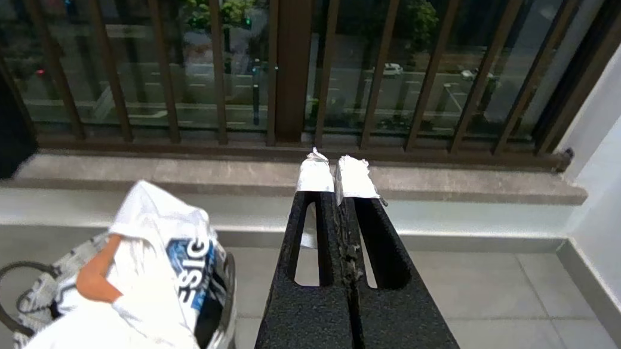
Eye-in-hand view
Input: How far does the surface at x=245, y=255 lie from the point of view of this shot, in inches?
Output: Looks like 44.1 inches.
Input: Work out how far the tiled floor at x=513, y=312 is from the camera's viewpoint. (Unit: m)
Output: That's 1.031 metres.
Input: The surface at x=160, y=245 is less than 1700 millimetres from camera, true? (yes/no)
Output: yes
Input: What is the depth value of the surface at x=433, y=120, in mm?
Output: I'd say 1025 millimetres.
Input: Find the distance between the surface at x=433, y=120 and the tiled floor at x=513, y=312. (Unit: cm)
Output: 55.5 centimetres
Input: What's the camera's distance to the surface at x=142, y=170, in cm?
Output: About 98.9 centimetres from the camera.
